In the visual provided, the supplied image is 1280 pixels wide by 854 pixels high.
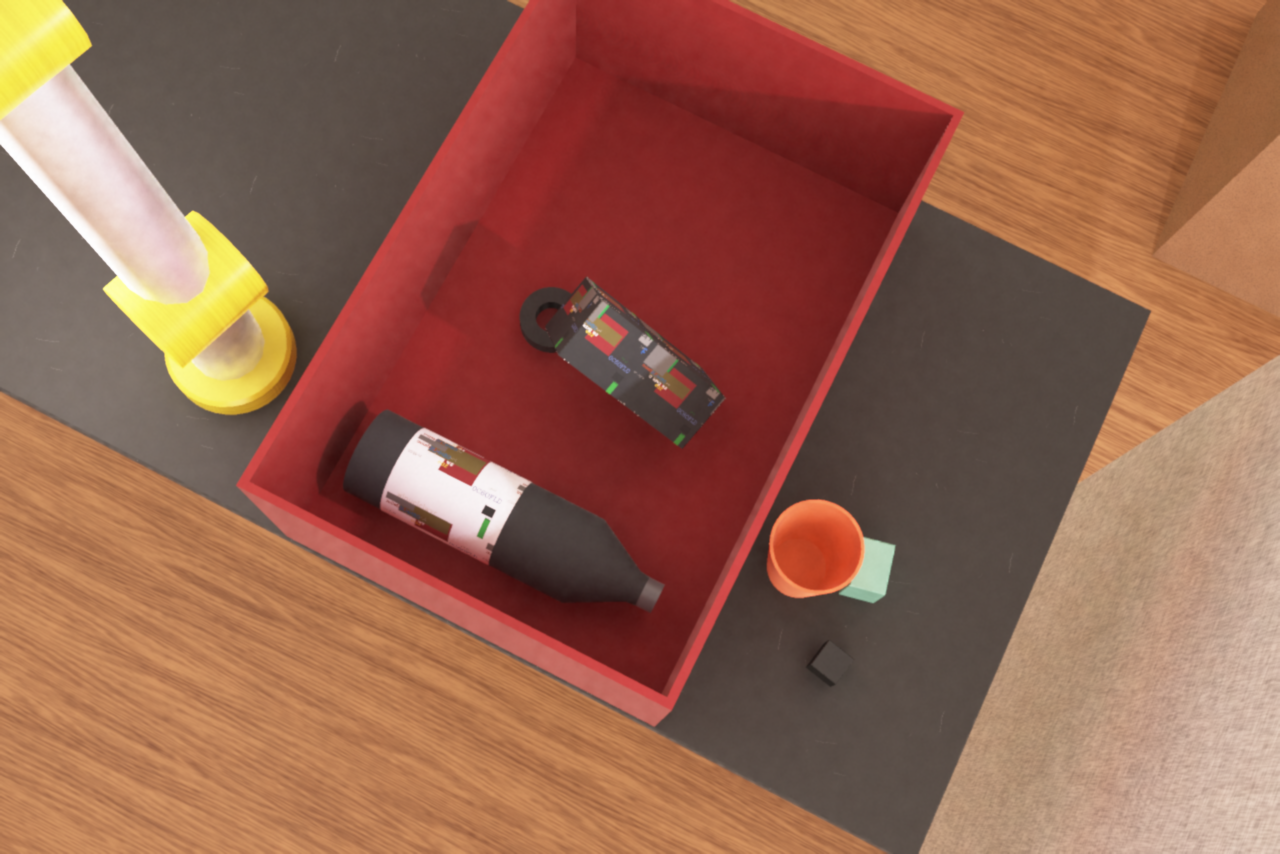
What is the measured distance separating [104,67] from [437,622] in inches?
36.27

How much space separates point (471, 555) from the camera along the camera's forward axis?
1.32m

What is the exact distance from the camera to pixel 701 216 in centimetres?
147.8

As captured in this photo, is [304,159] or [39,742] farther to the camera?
[39,742]

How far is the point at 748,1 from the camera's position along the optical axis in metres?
2.37

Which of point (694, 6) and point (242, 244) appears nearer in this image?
point (694, 6)

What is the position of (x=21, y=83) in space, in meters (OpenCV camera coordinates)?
(-0.406, -0.226, 0.927)

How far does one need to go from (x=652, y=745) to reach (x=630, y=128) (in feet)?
3.10

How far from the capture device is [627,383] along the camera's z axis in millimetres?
1300

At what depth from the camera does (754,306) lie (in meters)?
1.45

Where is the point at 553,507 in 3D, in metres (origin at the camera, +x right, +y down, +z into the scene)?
(-0.080, 0.075, 1.307)

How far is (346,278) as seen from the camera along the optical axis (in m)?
1.44

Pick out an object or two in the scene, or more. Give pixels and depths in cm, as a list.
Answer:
- block (830, 663): 133.5 cm
- cup (814, 549): 138.9 cm

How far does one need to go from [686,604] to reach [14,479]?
1.21m

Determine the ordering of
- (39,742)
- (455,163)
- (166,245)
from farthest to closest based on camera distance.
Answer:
1. (39,742)
2. (455,163)
3. (166,245)

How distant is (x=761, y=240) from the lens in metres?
1.47

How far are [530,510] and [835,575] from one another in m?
0.30

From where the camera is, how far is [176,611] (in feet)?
6.73
